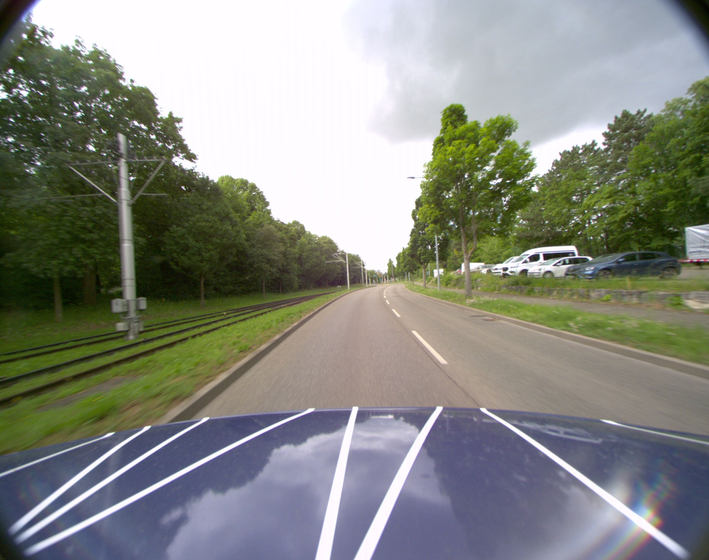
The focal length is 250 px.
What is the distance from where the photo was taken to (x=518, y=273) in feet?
60.9

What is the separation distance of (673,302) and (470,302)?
7.13 m

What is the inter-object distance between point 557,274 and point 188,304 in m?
29.1

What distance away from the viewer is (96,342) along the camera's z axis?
10335 millimetres

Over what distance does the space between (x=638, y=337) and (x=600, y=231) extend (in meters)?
28.0

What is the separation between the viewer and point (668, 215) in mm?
21408

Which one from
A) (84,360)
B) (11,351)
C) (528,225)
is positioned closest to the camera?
(84,360)

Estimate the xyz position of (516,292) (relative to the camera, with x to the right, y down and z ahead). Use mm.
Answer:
(10145, 648, 15698)

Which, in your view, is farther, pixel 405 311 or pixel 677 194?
pixel 677 194

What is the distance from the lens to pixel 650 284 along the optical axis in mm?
8598

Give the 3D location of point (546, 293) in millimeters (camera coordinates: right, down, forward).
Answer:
(9847, 553, 12883)

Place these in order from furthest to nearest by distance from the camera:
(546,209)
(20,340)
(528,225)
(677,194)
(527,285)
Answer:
(528,225) → (546,209) → (677,194) → (527,285) → (20,340)

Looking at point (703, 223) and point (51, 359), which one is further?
point (703, 223)

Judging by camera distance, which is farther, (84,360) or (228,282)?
(228,282)

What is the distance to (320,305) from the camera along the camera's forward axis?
15.8 m

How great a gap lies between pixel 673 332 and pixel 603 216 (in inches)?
1091

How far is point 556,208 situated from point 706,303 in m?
29.0

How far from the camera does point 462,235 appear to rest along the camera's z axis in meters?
14.0

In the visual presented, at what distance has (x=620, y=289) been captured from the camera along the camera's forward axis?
375 inches

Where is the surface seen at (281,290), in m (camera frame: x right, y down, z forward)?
(-13.54, 1.35, 45.45)

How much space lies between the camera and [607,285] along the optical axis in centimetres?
1010

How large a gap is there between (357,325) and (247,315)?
10298 millimetres

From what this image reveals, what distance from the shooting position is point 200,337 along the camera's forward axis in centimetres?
988
